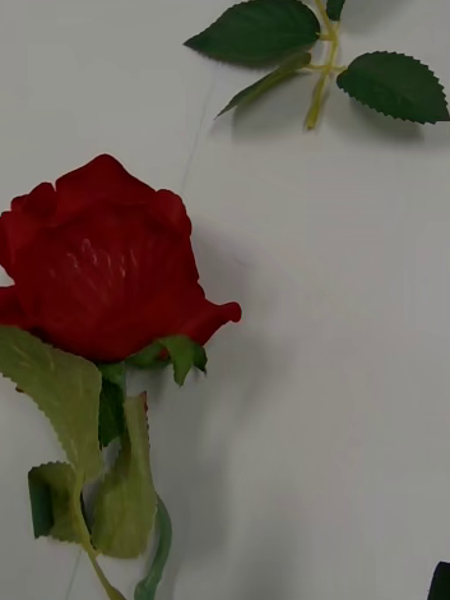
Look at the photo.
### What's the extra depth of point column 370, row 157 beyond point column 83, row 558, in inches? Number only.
1.2

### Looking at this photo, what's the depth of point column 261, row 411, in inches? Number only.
7.4

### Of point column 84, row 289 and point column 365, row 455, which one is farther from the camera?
point column 365, row 455

